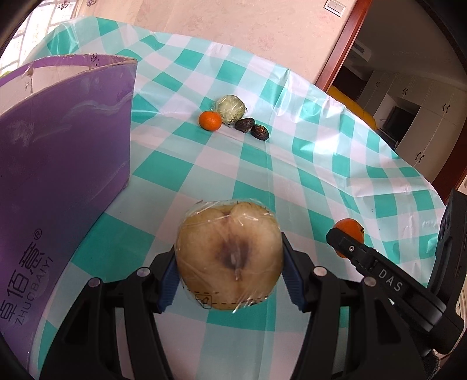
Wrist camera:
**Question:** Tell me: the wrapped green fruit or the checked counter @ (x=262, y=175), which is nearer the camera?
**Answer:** checked counter

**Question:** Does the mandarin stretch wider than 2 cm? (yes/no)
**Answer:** yes

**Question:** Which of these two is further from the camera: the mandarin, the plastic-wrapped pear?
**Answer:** mandarin

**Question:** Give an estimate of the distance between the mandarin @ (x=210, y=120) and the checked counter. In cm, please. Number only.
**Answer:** 12.9

